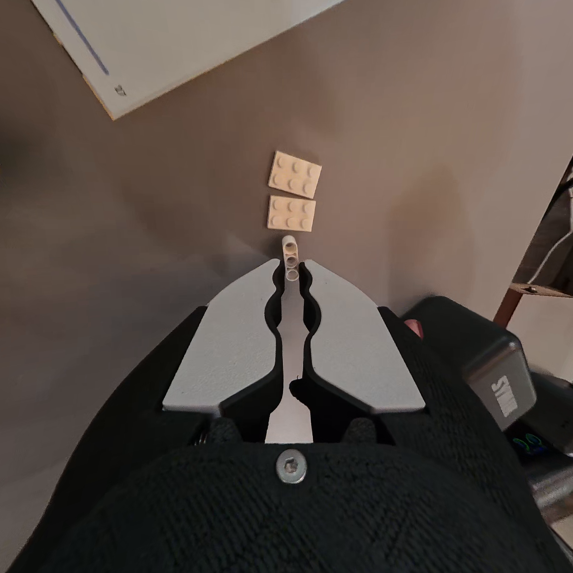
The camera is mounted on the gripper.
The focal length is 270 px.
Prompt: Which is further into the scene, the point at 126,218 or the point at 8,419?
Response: point at 8,419

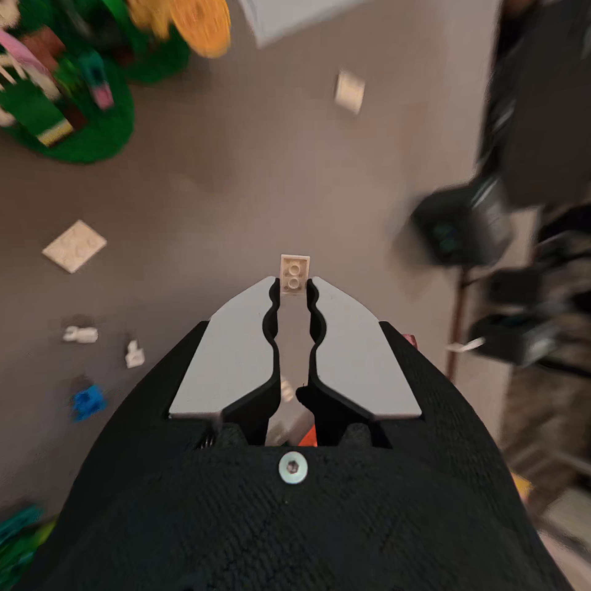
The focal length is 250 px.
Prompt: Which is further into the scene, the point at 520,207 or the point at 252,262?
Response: point at 520,207

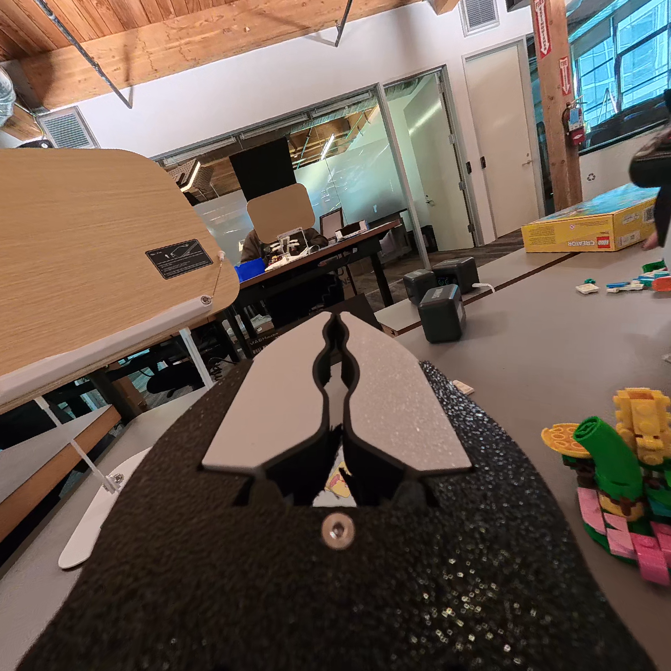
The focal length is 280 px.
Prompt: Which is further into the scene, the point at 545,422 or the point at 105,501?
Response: point at 105,501

